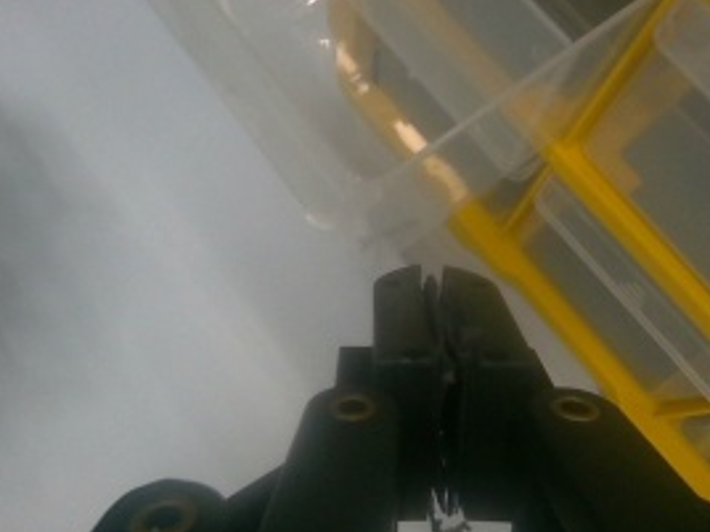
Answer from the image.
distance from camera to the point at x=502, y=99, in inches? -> Its depth is about 5.5 inches.
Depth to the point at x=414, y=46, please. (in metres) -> About 0.254 metres from the camera.
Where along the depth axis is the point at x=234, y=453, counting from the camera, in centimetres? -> Roughly 29.8 centimetres.
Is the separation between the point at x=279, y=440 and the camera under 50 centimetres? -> Yep
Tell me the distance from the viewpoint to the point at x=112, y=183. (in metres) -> I'd estimate 0.345 metres.
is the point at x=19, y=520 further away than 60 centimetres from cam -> Nope
